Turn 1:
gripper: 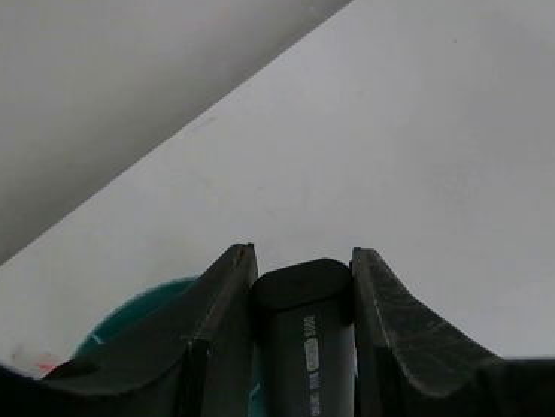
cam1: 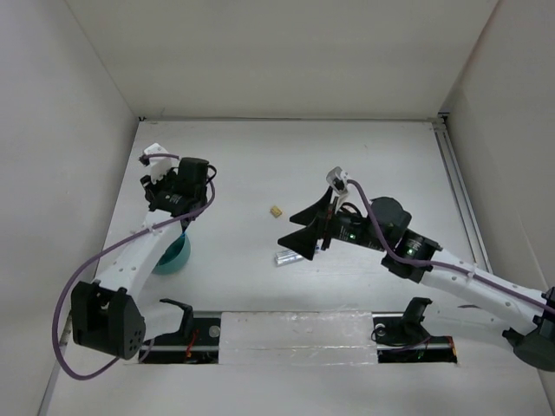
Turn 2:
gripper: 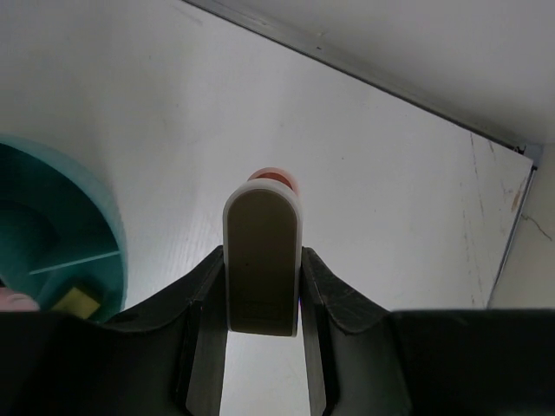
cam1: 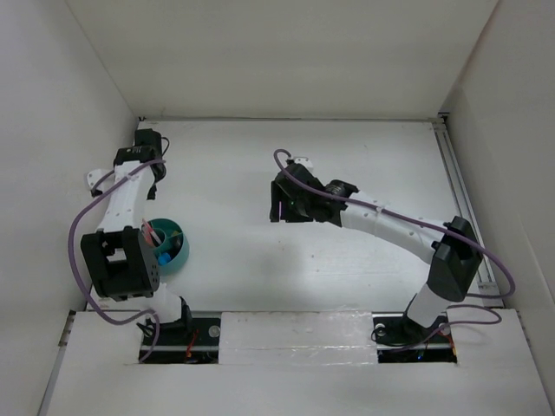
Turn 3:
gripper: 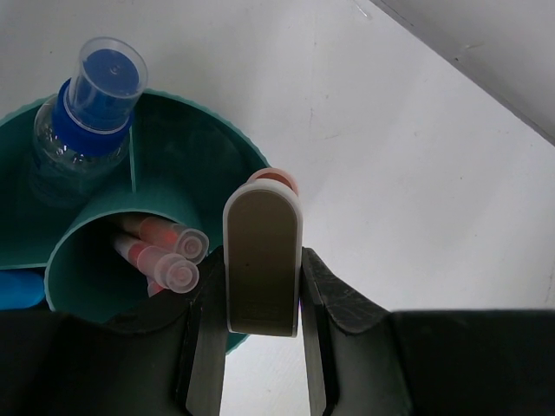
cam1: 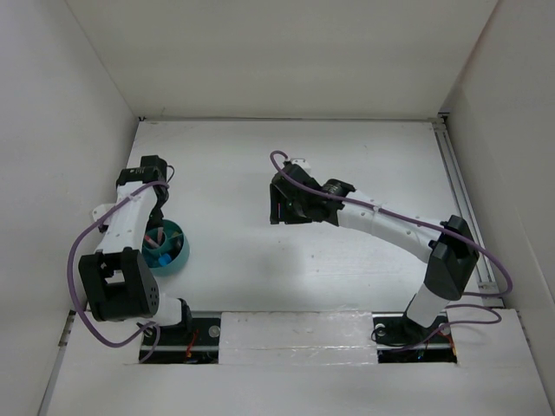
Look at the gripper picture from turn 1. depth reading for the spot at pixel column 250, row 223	37.0 cm
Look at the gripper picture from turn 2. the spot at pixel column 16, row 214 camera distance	20.7 cm
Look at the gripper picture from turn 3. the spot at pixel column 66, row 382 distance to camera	3.7 cm
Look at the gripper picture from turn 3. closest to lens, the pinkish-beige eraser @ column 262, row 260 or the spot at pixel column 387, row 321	the spot at pixel column 387, row 321
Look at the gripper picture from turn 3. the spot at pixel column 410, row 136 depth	29.0 cm
